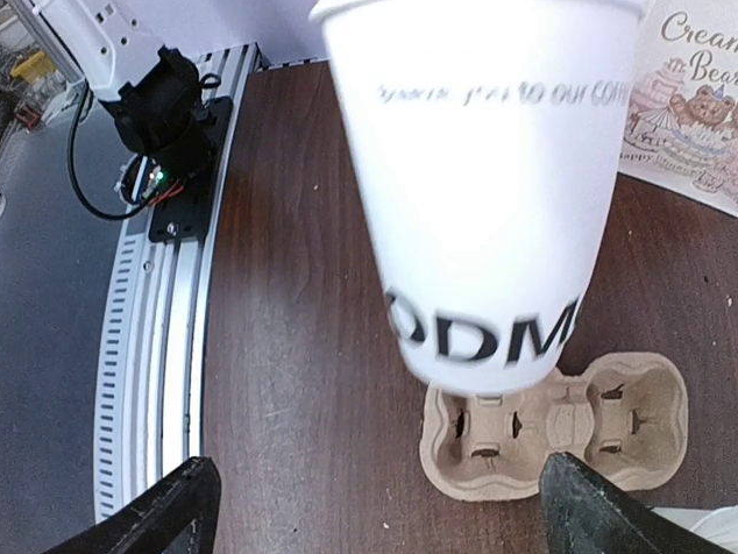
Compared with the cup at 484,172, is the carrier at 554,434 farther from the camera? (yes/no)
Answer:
Yes
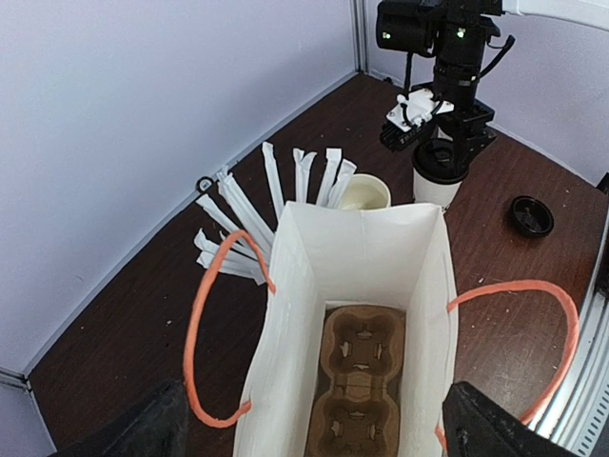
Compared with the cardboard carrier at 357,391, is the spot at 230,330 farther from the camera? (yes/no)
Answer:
Yes
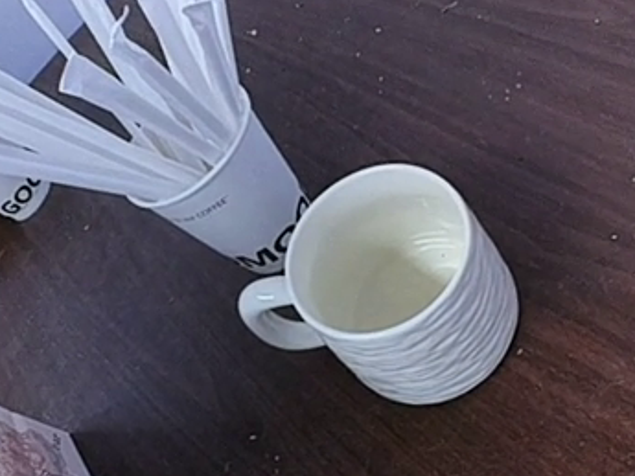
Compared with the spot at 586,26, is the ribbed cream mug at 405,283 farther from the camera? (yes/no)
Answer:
No
